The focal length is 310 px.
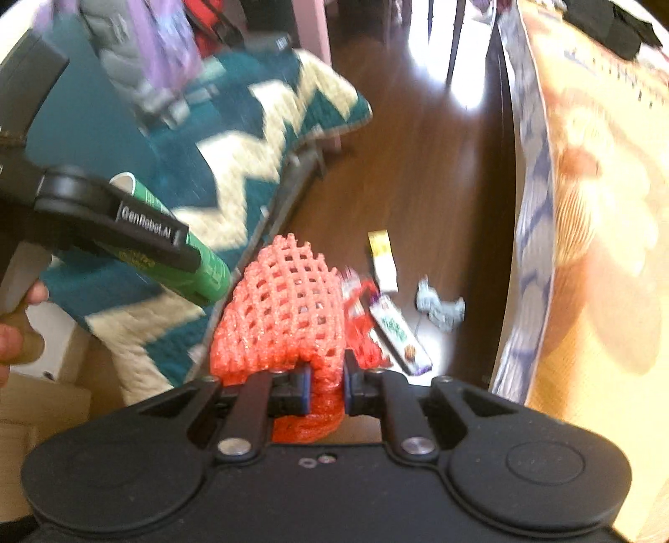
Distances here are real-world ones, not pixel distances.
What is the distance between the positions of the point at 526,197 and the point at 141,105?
2.209 ft

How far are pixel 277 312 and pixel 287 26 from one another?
3.545 ft

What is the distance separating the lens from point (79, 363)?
69.8cm

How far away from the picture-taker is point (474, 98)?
3.033 feet

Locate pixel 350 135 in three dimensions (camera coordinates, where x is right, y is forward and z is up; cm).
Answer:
(7.0, 88.1, 45.7)

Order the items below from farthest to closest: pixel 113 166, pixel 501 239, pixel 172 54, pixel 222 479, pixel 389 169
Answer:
pixel 389 169 → pixel 501 239 → pixel 172 54 → pixel 113 166 → pixel 222 479

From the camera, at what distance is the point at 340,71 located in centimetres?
103.2

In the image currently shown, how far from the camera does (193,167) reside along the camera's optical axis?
0.389m

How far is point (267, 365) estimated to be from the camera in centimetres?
11.5

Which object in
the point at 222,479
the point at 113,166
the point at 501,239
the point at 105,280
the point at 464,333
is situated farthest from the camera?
the point at 501,239

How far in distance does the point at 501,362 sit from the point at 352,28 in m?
1.652

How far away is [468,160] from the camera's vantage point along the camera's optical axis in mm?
813

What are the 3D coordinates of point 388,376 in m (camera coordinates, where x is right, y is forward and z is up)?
(0.019, 0.096, -0.029)

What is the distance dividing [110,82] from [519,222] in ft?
2.082

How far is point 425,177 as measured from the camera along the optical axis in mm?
799

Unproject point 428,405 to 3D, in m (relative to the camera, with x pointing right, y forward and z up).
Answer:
(0.030, 0.084, -0.036)

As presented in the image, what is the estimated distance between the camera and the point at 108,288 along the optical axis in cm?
33.4

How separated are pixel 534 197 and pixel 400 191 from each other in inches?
16.12

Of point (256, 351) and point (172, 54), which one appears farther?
point (172, 54)

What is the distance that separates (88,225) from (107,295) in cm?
30.1

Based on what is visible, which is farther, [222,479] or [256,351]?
[256,351]

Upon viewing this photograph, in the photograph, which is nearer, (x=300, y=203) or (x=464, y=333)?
(x=464, y=333)

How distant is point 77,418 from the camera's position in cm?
59.7
